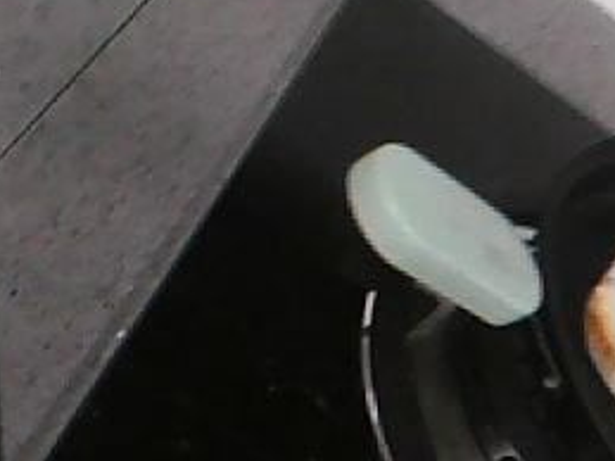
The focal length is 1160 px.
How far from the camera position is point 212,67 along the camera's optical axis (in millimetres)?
427

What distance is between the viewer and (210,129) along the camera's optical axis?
0.411 metres

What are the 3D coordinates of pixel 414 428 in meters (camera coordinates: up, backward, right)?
(-0.061, -0.366, 0.033)

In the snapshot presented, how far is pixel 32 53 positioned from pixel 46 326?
0.100 metres

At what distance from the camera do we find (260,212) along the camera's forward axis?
1.307ft

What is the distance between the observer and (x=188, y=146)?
1.319 ft

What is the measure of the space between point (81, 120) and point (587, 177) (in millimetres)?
164

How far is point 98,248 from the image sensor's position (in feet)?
1.186

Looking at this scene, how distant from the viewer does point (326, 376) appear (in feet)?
1.228

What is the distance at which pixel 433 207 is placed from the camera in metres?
0.270

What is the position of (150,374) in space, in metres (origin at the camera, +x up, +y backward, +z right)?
(-0.041, -0.345, -0.044)

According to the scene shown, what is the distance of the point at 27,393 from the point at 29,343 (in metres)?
0.015

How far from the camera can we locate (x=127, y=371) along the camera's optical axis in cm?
34.1

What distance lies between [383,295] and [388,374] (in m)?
0.028

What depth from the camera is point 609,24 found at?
0.598 metres

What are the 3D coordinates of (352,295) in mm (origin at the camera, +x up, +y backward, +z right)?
(-22, -398, 15)
